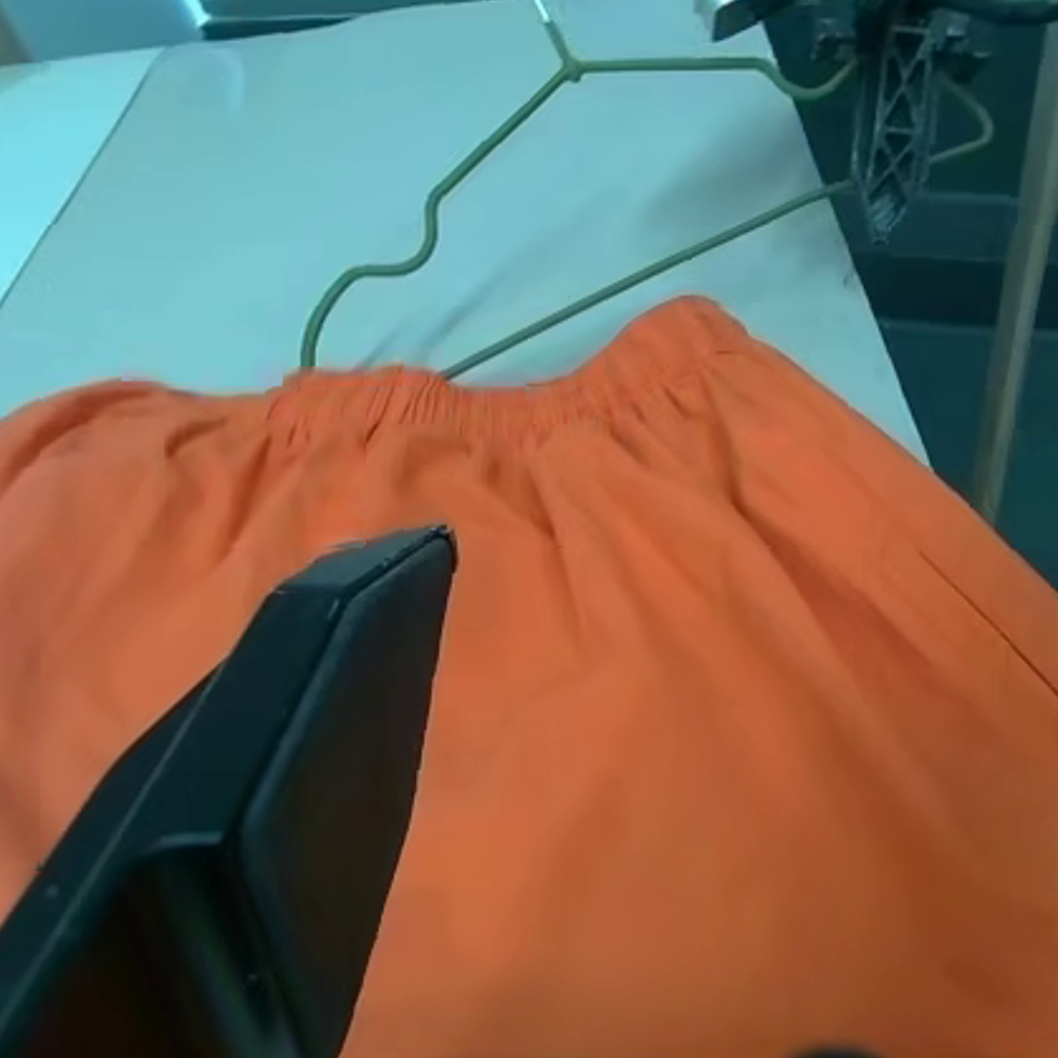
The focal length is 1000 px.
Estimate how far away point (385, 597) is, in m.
0.084
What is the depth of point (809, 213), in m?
0.437
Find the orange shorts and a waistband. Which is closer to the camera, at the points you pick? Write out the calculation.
Orange shorts: at (791, 773), depth ≈ 24.2 cm
Waistband: at (683, 332), depth ≈ 34.0 cm
Depths: 24.2 < 34.0
Closer: orange shorts
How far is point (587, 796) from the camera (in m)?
0.249
